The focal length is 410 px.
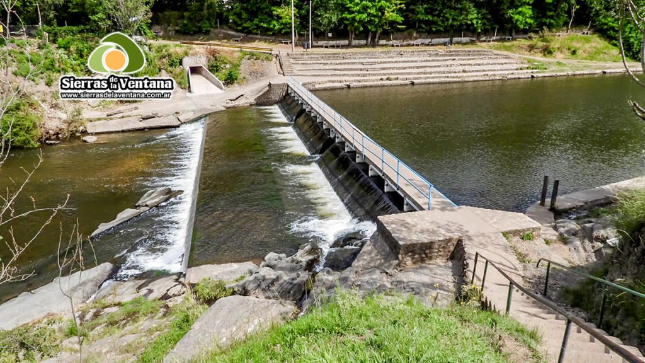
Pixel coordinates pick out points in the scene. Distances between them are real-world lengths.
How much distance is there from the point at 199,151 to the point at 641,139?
23.4m

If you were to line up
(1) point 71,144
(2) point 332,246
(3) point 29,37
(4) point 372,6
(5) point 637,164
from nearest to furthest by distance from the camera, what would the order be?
(2) point 332,246
(5) point 637,164
(1) point 71,144
(3) point 29,37
(4) point 372,6

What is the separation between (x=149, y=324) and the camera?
9.18 meters

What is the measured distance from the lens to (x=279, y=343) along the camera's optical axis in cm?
559

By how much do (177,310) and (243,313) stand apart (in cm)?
228

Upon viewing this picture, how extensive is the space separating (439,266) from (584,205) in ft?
19.7

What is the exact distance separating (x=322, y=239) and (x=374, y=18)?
45859 millimetres

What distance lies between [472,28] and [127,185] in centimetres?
5534

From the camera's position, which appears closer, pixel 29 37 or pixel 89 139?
pixel 89 139

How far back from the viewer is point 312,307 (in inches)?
314

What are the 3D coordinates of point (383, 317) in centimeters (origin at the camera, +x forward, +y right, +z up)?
(567, 85, -190)

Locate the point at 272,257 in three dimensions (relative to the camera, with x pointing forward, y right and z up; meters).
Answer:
(11.72, -1.44, -2.18)

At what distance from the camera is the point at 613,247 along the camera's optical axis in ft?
26.1

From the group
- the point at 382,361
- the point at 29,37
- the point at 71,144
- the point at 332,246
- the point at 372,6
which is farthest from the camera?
the point at 372,6

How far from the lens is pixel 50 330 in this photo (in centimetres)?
905

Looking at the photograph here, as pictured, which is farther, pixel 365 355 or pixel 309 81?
pixel 309 81

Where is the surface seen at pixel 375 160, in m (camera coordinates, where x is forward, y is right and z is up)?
(15.44, 1.99, 0.80)

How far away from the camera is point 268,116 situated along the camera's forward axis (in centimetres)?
3044

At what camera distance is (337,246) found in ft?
41.5

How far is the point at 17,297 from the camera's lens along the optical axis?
1111 centimetres

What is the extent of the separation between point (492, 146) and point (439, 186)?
257 inches

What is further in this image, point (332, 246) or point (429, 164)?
point (429, 164)

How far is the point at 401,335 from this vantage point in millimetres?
4988
